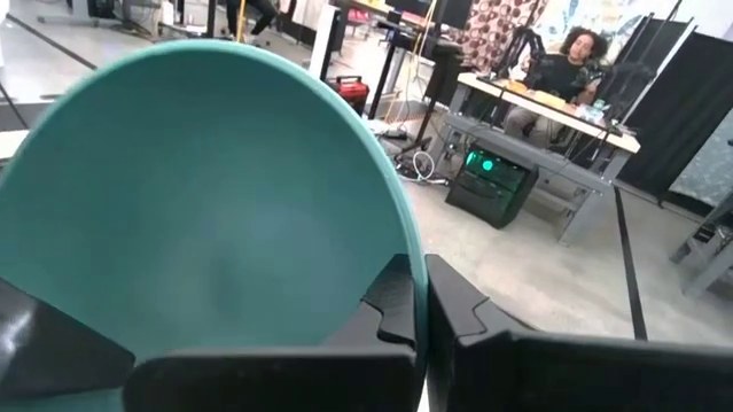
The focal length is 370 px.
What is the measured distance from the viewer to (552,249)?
2525 millimetres

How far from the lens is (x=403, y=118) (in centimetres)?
356.1

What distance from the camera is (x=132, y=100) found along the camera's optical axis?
0.393 feet

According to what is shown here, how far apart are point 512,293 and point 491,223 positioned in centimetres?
76.4

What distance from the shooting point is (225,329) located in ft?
0.479

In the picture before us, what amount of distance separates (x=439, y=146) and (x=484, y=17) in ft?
3.699

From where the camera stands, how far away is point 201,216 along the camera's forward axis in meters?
0.145

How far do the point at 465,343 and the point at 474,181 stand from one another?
273.7cm

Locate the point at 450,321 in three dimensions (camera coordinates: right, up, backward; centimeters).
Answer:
(1.5, -2.1, -6.7)

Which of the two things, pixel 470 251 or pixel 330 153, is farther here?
pixel 470 251

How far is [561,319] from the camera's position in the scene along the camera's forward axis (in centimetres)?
189.4

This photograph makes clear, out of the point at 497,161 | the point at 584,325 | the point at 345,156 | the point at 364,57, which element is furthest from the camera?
the point at 364,57

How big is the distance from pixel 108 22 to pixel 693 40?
552.5 cm

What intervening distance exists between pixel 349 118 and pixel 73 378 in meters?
0.145

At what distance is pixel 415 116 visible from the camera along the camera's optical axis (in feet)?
11.631

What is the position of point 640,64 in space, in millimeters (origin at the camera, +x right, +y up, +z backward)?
(2086, 1074, -2815)

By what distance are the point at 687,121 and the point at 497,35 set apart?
189.0cm

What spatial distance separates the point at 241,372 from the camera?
36 mm

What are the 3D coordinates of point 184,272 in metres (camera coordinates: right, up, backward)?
(-0.072, -0.026, -0.148)

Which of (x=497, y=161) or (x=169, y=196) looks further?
(x=497, y=161)

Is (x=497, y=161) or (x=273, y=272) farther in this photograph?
(x=497, y=161)

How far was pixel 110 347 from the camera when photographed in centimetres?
13.6

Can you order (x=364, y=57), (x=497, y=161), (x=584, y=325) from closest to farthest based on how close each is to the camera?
(x=584, y=325) < (x=497, y=161) < (x=364, y=57)
